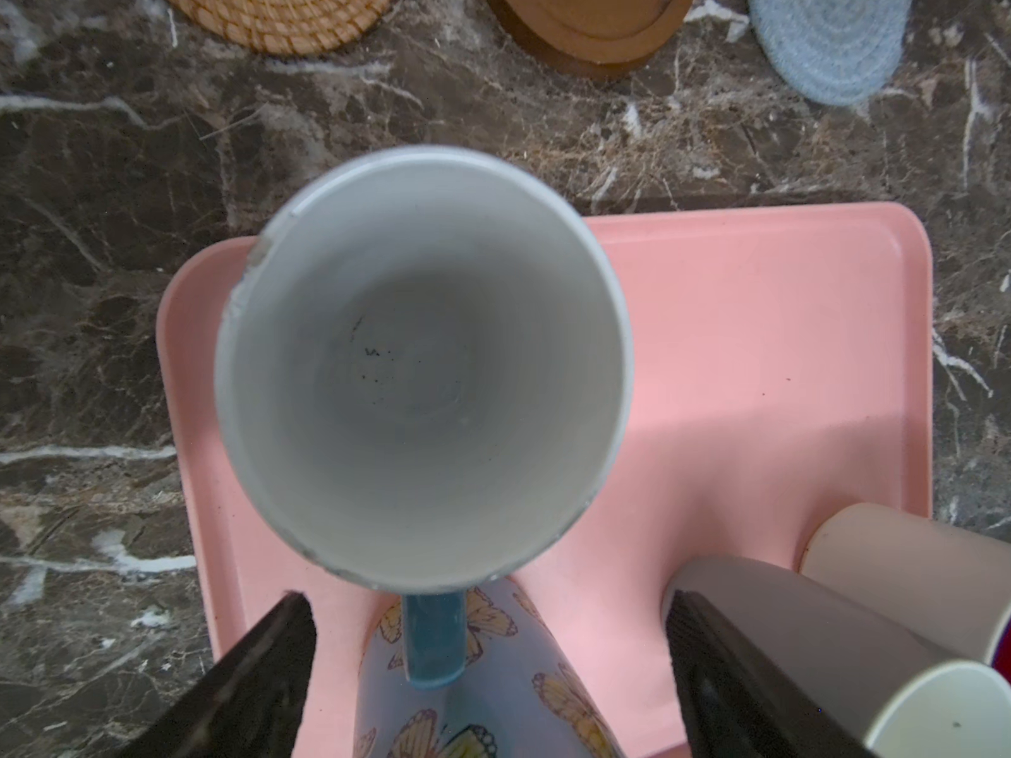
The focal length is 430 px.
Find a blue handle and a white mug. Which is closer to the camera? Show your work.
Blue handle: at (435, 614), depth: about 10.2 cm
White mug: at (991, 585), depth: about 17.4 cm
Depths: 10.2 < 17.4
Answer: blue handle
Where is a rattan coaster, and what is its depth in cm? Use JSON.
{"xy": [283, 27], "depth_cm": 16.2}
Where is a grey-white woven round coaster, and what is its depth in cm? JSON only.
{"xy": [831, 43], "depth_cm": 22.2}
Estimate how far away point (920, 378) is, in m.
0.25
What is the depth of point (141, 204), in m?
0.16
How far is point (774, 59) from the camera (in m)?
0.22
